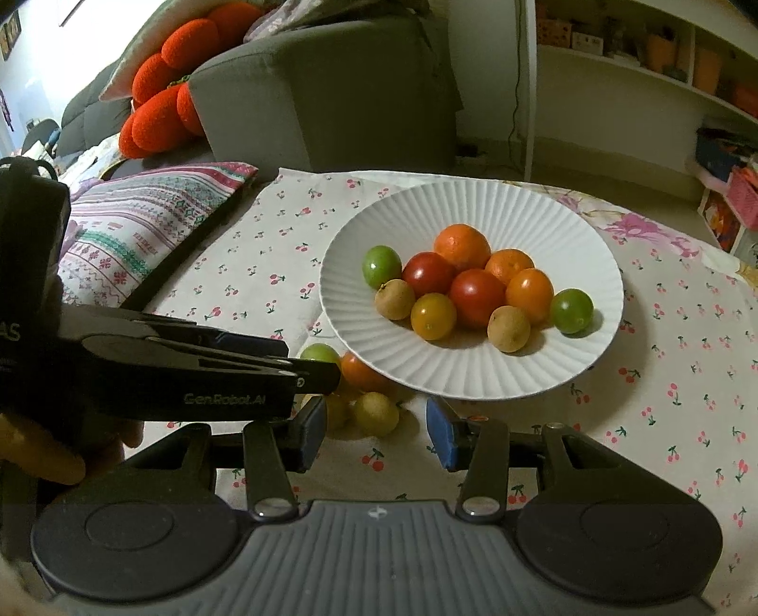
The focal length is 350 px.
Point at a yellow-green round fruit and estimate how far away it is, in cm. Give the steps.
Location: (377, 415)
Edges: (361, 428), (390, 399)
Size in the image = sqrt((390 - 361)**2 + (428 - 399)**2) = 41 px
Actual size ~ 2.4 cm
Depth = focal length * actual size / size in the image = 350 * 2.4 / 41 = 20.5 cm
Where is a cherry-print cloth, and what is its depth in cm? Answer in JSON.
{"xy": [672, 394], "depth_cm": 18.2}
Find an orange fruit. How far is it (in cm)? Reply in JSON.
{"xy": [459, 244], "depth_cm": 24.1}
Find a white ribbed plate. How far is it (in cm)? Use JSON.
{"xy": [464, 366], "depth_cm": 19.5}
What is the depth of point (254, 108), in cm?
36.6
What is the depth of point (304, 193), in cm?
39.4
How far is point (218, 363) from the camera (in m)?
0.124
